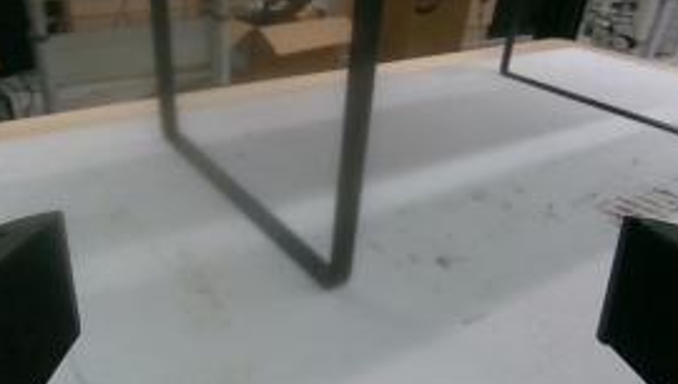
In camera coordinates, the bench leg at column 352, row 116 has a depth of 0.204 m.
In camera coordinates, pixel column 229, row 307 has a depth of 0.226 m.
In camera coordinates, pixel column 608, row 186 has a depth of 0.365 m.
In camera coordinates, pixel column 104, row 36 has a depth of 1.608 m.
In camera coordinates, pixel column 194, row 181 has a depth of 0.320 m.
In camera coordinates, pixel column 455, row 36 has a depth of 3.042 m.
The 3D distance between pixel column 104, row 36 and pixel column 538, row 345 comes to 1.681 m.
